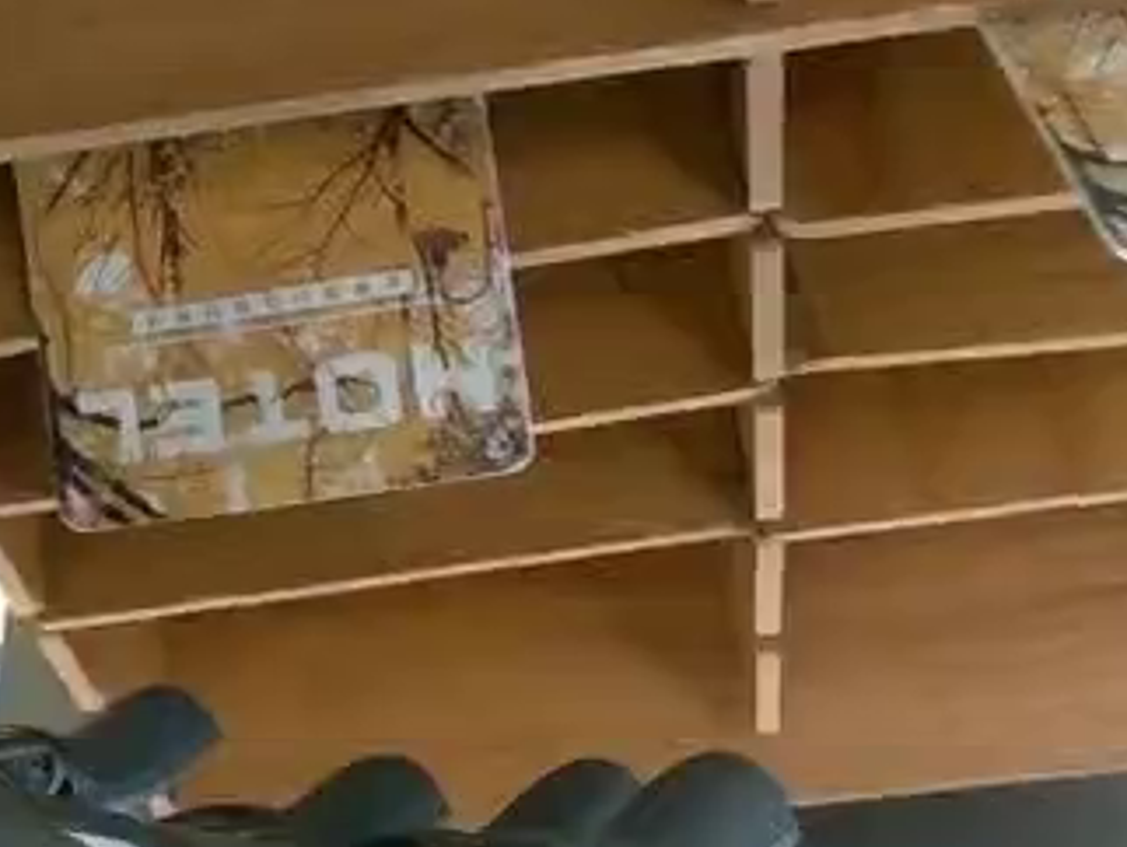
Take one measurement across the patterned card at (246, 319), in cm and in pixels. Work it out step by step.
Physical size ≈ 5.2 cm
Opposite edges: (45, 349), (509, 282)
Apparent size = √((509 − 45)² + (349 − 282)²) = 469 px
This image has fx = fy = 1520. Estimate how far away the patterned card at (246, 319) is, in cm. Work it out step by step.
Depth = focal length × physical size / apparent size = 1520 × 5.2 / 469 = 16.9 cm
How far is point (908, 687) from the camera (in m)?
0.243
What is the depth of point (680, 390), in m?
0.184
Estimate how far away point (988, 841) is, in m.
0.293
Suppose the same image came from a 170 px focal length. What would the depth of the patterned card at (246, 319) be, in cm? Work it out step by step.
Depth = focal length × physical size / apparent size = 170 × 5.2 / 469 = 1.9 cm
